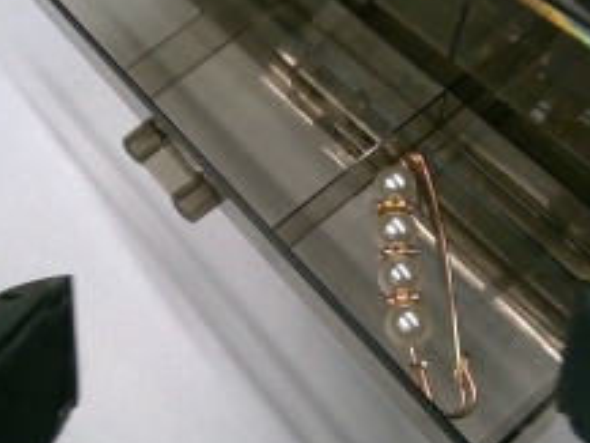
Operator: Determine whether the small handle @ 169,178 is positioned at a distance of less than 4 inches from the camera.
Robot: No
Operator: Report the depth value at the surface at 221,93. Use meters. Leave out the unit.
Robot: 0.238
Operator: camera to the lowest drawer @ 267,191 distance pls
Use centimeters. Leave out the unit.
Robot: 21.7
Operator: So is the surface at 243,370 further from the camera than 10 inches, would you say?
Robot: No
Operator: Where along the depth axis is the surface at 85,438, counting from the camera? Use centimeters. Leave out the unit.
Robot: 18.0
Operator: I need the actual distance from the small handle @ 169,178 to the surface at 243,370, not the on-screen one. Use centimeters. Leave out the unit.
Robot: 6.7
